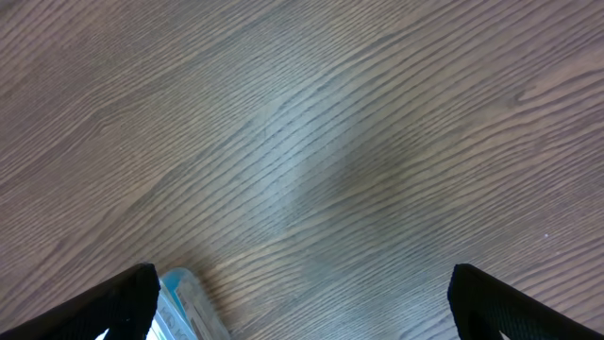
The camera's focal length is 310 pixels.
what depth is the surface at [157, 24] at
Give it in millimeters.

330 mm or so.

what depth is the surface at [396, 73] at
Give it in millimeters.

311 mm or so.

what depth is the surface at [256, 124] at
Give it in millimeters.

329 mm or so.

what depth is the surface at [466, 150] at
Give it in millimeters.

312 mm or so.

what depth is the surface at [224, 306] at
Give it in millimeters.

350 mm or so.

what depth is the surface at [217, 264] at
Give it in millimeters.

347 mm or so.

